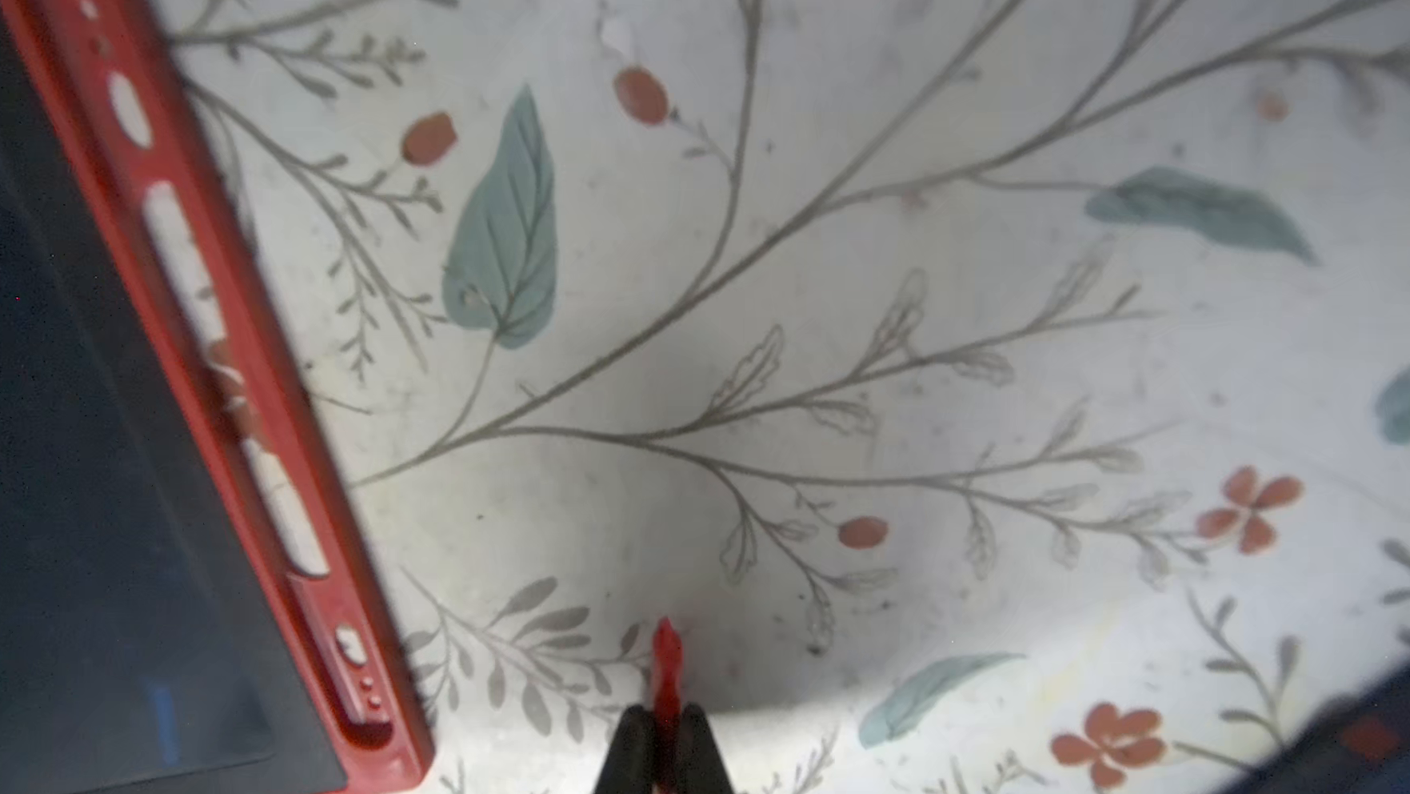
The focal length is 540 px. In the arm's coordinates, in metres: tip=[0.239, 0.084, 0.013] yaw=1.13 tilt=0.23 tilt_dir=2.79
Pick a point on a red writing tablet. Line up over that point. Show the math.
Red writing tablet: pixel (51, 459)
Spot straight below the gripper: (673, 710)
Gap right in the image ≈ -0.103 m
Gap up in the image ≈ 0.047 m
Image right, in the arm's axes = (cos(yaw), sin(yaw)) = (cos(1.13), sin(1.13)) = (0.427, 0.904)
Image up, in the arm's axes = (-sin(yaw), cos(yaw)) = (-0.904, 0.427)
Move = gap right × image right + gap up × image up = -0.103 × (0.427, 0.904) + 0.047 × (-0.904, 0.427) = (-0.086, -0.073) m
New position = tip + move = (0.239, 0.084) + (-0.086, -0.073) = (0.153, 0.011) m
Distance to move = √((-0.086)² + (-0.073)²) = 0.113 m
Lined up to begin with (within 0.02 m)? 0.113 ≥ 0.02, so no
